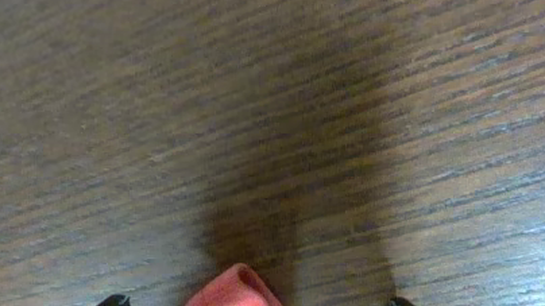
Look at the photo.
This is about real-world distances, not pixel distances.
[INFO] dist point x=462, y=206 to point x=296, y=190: 3.4 centimeters
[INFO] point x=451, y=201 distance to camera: 9.1 centimeters
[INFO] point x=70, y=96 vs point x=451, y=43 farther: point x=70, y=96
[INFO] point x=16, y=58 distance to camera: 10.8 centimeters
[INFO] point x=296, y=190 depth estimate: 9.8 centimeters
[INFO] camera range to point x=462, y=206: 9.1 centimeters
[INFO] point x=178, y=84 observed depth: 10.0 centimeters
